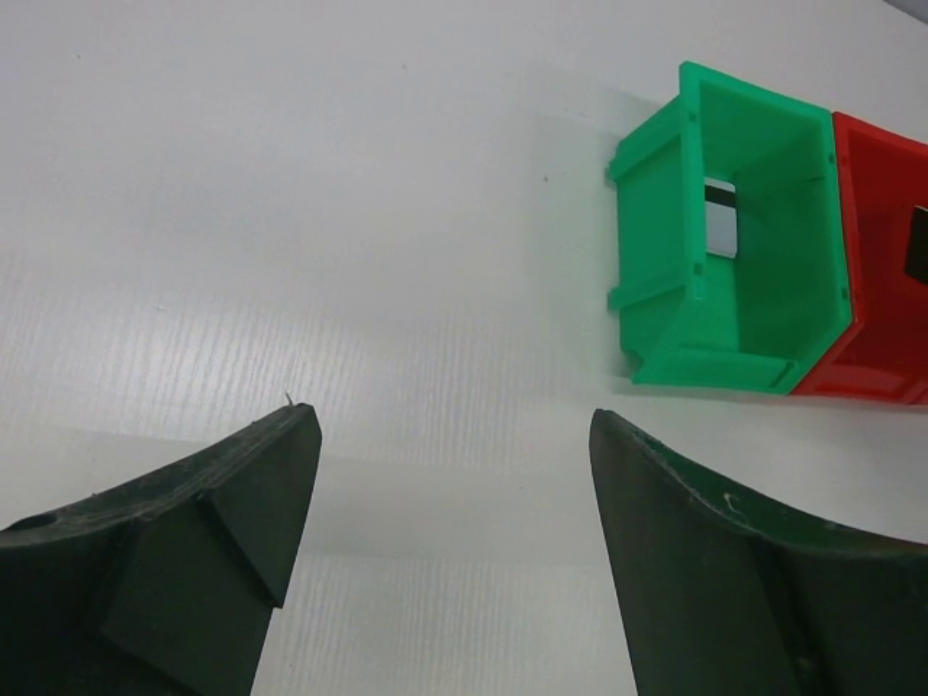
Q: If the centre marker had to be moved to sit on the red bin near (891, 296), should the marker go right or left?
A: right
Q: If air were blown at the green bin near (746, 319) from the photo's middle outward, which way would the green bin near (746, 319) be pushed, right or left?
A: right
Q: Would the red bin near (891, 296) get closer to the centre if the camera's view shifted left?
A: no
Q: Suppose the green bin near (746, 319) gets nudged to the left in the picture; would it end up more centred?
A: yes
